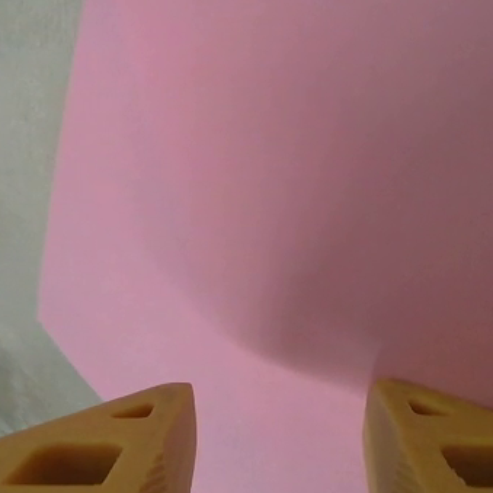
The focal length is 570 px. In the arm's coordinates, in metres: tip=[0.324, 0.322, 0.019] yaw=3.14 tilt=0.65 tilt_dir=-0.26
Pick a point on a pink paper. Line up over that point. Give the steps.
Pink paper: at (405, 108)
Going straight down, the gripper lands at: (314, 380)
Gap right in the image ≈ 0.015 m
Gap up in the image ≈ 0.050 m
Image right, in the arm's axes = (cos(yaw), sin(yaw)) = (cos(3.14), sin(3.14)) = (-1.000, 0.002)
Image up, in the arm's axes = (-sin(yaw), cos(yaw)) = (-0.002, -1.000)
Move = gap right × image right + gap up × image up = 0.015 × (-1.000, 0.002) + 0.050 × (-0.002, -1.000) = (-0.015, -0.050) m
Target = tip + move = (0.324, 0.322) + (-0.015, -0.050) = (0.309, 0.272) m
Length of the move = √((-0.015)² + (-0.050)²) = 0.052 m
Lined up to begin with (within 0.02 m)? 0.052 ≥ 0.02, so no
